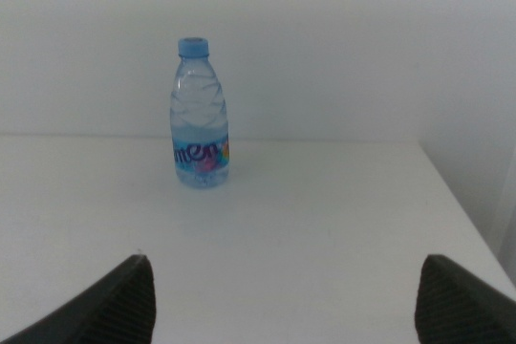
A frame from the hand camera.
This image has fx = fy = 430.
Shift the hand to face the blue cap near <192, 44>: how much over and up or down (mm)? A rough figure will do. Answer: left: 83 / up: 43
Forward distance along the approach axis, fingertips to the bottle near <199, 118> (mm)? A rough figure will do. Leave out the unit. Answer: 372
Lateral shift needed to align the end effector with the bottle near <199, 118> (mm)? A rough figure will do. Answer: left: 79
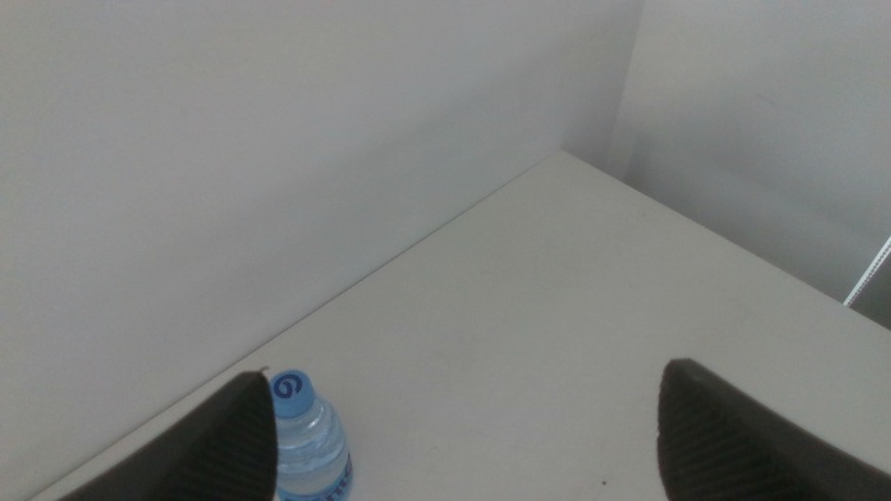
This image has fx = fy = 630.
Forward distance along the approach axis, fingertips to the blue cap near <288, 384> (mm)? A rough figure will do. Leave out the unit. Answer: 293
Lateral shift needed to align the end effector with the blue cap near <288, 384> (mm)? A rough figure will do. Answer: left: 118
